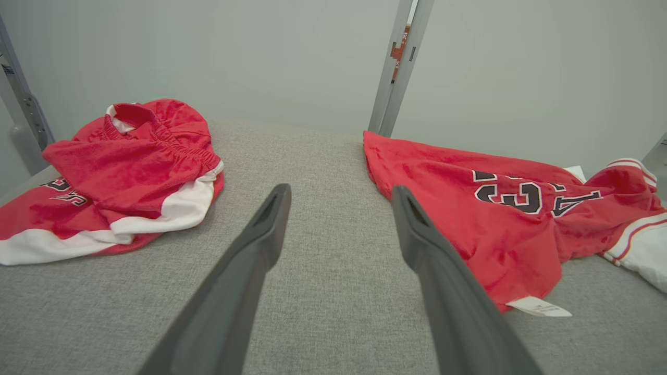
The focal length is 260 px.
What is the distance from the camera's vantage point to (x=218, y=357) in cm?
5.5

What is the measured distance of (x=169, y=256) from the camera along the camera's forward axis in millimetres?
196

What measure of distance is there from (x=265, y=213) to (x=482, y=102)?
2.717 feet

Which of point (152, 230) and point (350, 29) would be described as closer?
point (152, 230)

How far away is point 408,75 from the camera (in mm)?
693

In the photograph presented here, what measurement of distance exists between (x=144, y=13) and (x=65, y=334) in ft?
2.388

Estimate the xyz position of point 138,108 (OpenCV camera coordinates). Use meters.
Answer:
(-0.247, -0.089, 0.315)

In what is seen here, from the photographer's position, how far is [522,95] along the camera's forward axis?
0.727m

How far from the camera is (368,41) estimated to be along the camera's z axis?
64.3cm

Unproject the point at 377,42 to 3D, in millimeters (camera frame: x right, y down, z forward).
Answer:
(112, -345, 645)

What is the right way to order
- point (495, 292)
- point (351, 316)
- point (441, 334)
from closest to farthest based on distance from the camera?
point (441, 334) < point (351, 316) < point (495, 292)

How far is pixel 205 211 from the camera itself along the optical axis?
0.216 m

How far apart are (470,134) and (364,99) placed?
0.358 meters

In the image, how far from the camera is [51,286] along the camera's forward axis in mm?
164

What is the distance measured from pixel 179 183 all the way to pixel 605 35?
1.043 metres

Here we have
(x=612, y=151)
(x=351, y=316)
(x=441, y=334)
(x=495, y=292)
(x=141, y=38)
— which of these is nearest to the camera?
(x=441, y=334)

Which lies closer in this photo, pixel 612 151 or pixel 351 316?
pixel 351 316

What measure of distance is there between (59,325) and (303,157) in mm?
268

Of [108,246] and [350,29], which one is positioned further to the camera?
[350,29]

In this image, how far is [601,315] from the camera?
212 mm

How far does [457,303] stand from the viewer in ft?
0.197

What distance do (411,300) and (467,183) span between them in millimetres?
190

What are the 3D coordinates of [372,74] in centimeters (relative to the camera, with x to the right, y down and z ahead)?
(10.7, -28.0, 68.7)
